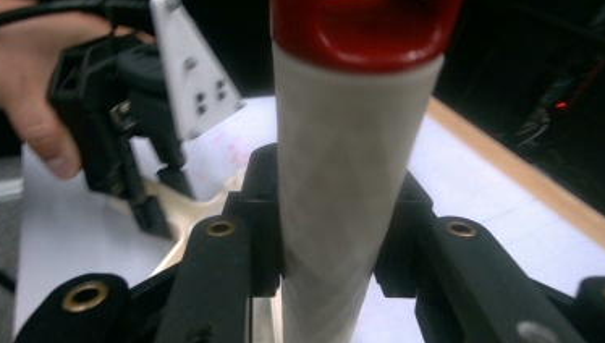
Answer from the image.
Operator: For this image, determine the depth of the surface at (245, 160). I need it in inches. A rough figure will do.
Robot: Roughly 14 in
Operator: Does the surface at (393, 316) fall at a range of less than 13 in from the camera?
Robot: Yes
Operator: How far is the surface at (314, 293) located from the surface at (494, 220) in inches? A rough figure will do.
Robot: Roughly 14 in
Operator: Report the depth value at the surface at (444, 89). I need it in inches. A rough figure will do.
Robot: Roughly 55 in
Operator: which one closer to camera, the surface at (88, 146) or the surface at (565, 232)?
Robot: The surface at (88, 146)
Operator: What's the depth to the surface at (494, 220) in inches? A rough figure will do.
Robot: Roughly 15 in
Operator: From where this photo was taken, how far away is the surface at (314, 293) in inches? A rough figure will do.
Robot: Roughly 3 in
